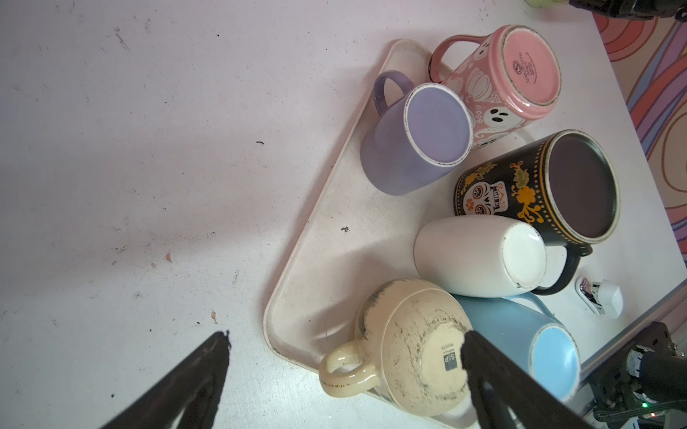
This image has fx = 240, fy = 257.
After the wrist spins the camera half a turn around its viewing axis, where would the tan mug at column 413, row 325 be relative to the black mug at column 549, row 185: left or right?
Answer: right
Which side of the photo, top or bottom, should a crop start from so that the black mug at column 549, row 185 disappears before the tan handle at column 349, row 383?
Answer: top
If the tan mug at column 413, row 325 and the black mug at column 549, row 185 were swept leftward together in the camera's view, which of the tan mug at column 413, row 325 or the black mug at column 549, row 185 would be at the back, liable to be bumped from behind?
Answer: the black mug
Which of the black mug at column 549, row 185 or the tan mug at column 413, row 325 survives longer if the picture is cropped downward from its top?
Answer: the tan mug
